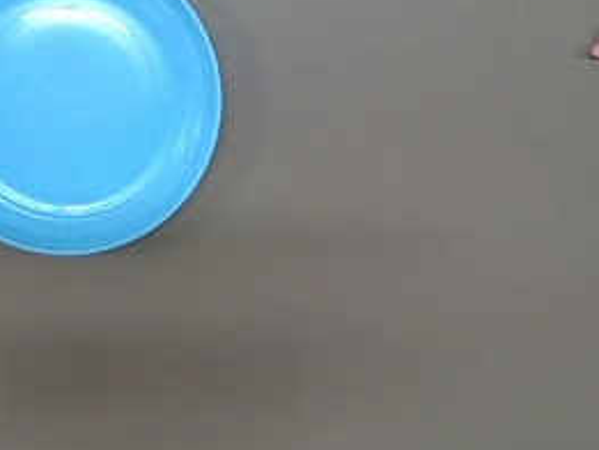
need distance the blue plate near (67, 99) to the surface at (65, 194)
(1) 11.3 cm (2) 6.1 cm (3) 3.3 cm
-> (2)
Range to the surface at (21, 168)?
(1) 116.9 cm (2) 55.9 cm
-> (2)
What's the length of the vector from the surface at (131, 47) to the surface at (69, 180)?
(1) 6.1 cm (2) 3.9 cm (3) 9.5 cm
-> (3)
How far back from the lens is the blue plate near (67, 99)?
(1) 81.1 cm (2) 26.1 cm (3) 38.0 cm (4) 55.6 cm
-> (4)
